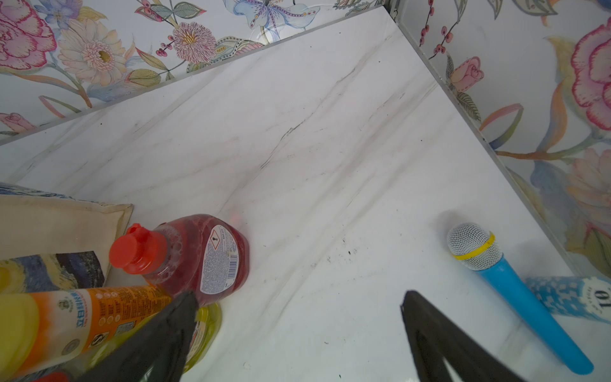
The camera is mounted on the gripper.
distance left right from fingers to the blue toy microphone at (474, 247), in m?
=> 0.215 metres to the right
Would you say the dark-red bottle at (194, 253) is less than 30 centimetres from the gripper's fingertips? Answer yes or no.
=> Yes
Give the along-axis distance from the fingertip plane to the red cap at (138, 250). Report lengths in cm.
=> 4.8 centimetres
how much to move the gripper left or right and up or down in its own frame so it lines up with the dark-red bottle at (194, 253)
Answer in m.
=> 0.096 metres to the left and 0.052 metres down
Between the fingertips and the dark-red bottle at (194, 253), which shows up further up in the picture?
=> The dark-red bottle at (194, 253)
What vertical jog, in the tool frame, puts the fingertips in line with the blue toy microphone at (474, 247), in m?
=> 0.095 metres down
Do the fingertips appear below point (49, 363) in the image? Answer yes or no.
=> No
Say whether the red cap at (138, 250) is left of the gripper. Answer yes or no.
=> Yes
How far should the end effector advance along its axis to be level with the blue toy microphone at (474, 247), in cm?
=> 14.1 centimetres
